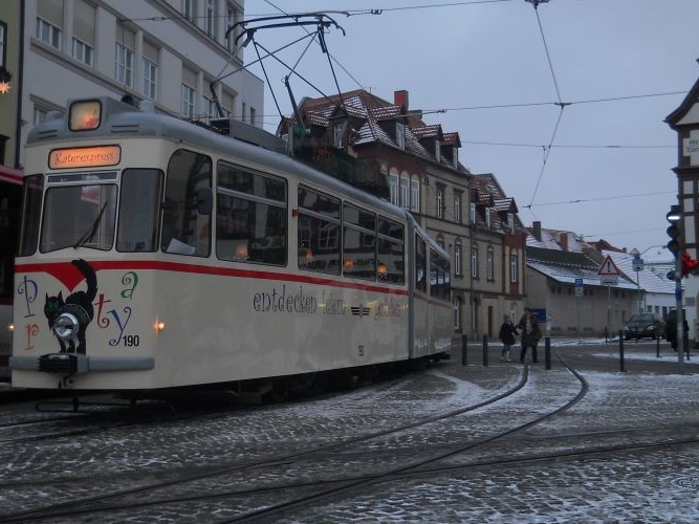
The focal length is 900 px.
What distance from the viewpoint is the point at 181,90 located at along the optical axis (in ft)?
92.7

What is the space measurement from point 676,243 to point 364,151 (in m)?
31.8

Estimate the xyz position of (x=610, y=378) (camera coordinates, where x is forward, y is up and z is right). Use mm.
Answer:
(18675, -2442, 5455)

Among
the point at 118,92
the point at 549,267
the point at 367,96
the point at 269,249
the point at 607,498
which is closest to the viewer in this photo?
the point at 607,498

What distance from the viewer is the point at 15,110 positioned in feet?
67.6

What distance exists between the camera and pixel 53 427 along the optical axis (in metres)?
9.84

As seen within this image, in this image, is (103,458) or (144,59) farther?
(144,59)

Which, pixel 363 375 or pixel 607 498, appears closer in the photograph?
pixel 607 498

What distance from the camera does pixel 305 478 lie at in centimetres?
677

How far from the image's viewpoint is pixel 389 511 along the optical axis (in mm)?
5616

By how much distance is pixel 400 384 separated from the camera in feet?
55.5

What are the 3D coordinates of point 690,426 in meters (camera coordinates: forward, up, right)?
(10.21, -1.88, 3.90)

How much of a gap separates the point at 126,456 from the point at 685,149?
3606cm

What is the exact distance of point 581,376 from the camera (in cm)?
1884

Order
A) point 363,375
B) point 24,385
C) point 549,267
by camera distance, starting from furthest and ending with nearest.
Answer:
1. point 549,267
2. point 363,375
3. point 24,385

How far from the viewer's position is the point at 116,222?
9492 millimetres

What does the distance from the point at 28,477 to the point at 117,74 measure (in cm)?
1953

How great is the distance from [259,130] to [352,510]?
7079 mm

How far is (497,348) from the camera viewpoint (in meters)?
39.4

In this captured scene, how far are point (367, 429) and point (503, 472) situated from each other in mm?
2877

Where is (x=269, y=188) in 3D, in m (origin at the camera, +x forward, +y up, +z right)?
(11.22, 0.92, -0.99)

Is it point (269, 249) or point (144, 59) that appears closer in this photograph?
point (269, 249)

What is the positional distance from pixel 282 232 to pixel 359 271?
287 cm
